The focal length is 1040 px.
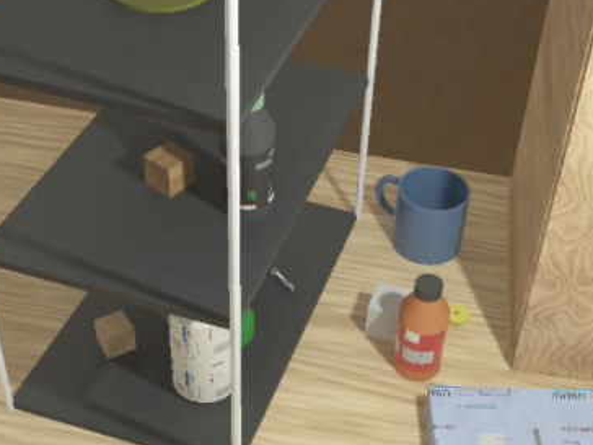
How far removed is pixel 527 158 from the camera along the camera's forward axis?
4.001 ft

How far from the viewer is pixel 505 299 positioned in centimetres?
123.5

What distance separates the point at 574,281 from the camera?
104.9 centimetres

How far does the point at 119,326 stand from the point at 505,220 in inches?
20.72

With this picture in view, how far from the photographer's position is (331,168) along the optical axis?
4.657 ft

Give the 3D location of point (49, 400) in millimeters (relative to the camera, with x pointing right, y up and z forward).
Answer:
(-256, -185, 1088)

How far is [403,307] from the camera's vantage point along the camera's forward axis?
109.2 cm

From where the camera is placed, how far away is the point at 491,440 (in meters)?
1.031

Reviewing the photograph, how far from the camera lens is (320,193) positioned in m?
1.378

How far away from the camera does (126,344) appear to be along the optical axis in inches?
44.63

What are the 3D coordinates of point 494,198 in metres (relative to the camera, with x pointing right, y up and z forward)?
(0.265, 0.033, 1.382)
